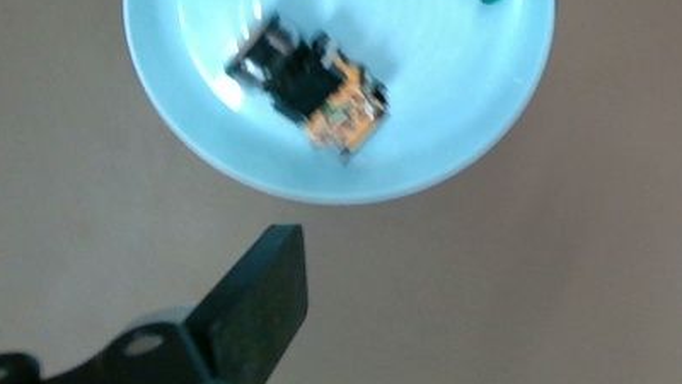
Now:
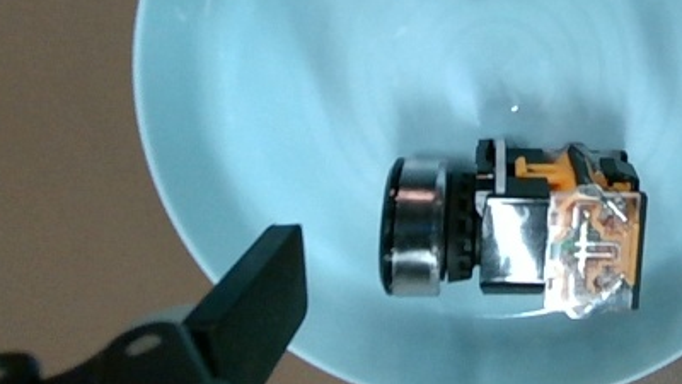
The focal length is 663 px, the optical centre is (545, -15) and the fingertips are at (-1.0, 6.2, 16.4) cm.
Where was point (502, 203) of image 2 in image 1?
[318, 71]
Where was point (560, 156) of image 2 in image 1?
[354, 66]
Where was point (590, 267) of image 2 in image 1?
[337, 130]
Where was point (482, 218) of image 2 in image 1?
[305, 73]
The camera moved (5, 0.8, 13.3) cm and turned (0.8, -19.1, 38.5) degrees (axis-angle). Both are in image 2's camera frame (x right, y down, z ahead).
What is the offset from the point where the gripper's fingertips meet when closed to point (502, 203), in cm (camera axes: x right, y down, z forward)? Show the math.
Match in image 1: (318, 71)
Lens distortion: small
Without the rotation = (318, 71) rotated by (-0.8, 19.1, -38.5) degrees = (632, 124)
Shift in x = 632 - 502 = 130 px
Pixels from centre = 632 - 545 = 87 px
Depth = (focal length * move right - pixels from centre * move ahead) / shift = (663 * 5 - 87 * 13.3) / 130 = (3315 - 1157.1) / 130 = 2157.9 / 130 = 16.6 cm
Right of the camera = (x - centre x) * depth / focal length = (502 - 545) * 16.6 / 663 = -1.1 cm
Down from the camera = (y - centre y) * depth / focal length = (203 - (-15)) * 16.6 / 663 = 5.5 cm
Offset = (right, down, depth) - fingertips = (-1.1, 5.5, 16.6) - (-1.0, 6.2, 16.4) = (-0.1, -0.7, 0.2) cm
Between the fingers? yes
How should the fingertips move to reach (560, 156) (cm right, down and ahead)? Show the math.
Match in image 1: (354, 66)
Lens distortion: small
Without the rotation = (354, 66) rotated by (-0.8, 19.1, -38.5) degrees = (656, 101)
Shift in x = 656 - 560 = 96 px
Pixels from centre = 656 - 545 = 111 px
Depth = (focal length * move right - pixels from centre * move ahead) / shift = (663 * 5 - 111 * 13.3) / 96 = (3315 - 1476.3) / 96 = 1838.7 / 96 = 19.2 cm
Right of the camera = (x - centre x) * depth / focal length = (560 - 545) * 19.2 / 663 = 0.4 cm
Down from the camera = (y - centre y) * depth / focal length = (156 - (-15)) * 19.2 / 663 = 5.0 cm
Offset = (right, down, depth) - fingertips = (0.4, 5.0, 19.2) - (-1.0, 6.2, 16.4) = (1.4, -1.2, 2.8) cm
Between the fingers? no
